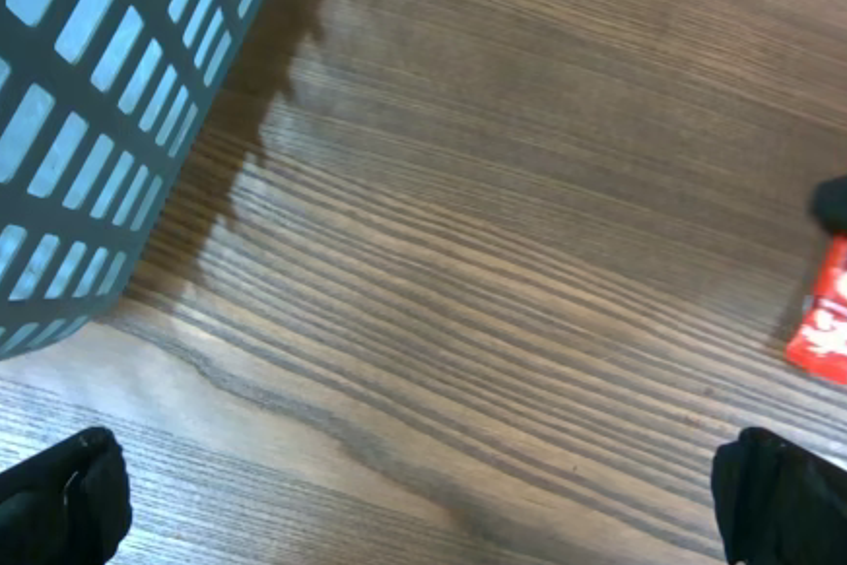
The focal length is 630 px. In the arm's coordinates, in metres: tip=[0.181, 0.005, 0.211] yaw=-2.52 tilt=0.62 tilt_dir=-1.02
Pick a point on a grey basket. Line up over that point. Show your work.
Grey basket: pixel (30, 12)
Spot straight below the gripper: (406, 376)
Gap right in the picture ≈ -0.094 m
Gap up in the picture ≈ 0.094 m
Picture right, in the arm's axes = (cos(yaw), sin(yaw)) = (cos(-2.52), sin(-2.52)) = (-0.813, -0.582)
Picture up, in the arm's axes = (-sin(yaw), cos(yaw)) = (0.582, -0.813)
Move = gap right × picture right + gap up × picture up = -0.094 × (-0.813, -0.582) + 0.094 × (0.582, -0.813) = (0.131, -0.022) m
Target = tip + move = (0.181, 0.005) + (0.131, -0.022) = (0.312, -0.017) m
Length of the move = √(0.131² + (-0.022)²) = 0.133 m
Lined up before moving (within 0.02 m)? 0.133 ≥ 0.02, so no
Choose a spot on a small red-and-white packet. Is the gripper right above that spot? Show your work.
Small red-and-white packet: pixel (824, 342)
Spot straight below the gripper: (406, 376)
Gap right in the picture ≈ 0.215 m
Gap up in the picture ≈ 0.019 m
Picture right, in the arm's axes = (cos(yaw), sin(yaw)) = (cos(-2.52), sin(-2.52)) = (-0.813, -0.582)
Picture up, in the arm's axes = (-sin(yaw), cos(yaw)) = (0.582, -0.813)
Move = gap right × picture right + gap up × picture up = 0.215 × (-0.813, -0.582) + 0.019 × (0.582, -0.813) = (-0.164, -0.141) m
Target = tip + move = (0.181, 0.005) + (-0.164, -0.141) = (0.017, -0.136) m
Length of the move = √((-0.164)² + (-0.141)²) = 0.216 m
Lined up (within 0.02 m)? 0.216 ≥ 0.02, so no
